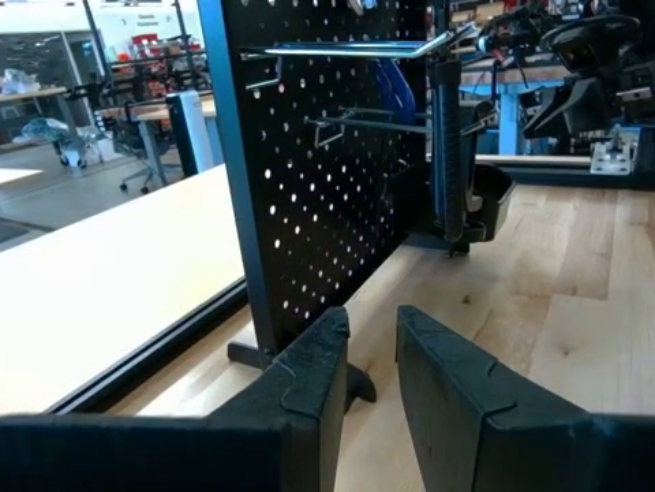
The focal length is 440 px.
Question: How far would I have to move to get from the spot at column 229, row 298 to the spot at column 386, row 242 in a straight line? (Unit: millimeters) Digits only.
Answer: 173

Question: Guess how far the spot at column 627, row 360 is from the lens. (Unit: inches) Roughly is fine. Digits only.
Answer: 12

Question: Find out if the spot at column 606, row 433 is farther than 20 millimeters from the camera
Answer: Yes.

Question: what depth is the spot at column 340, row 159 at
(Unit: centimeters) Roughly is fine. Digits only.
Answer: 36

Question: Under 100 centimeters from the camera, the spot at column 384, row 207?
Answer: Yes.

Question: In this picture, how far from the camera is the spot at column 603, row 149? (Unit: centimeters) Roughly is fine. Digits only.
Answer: 70

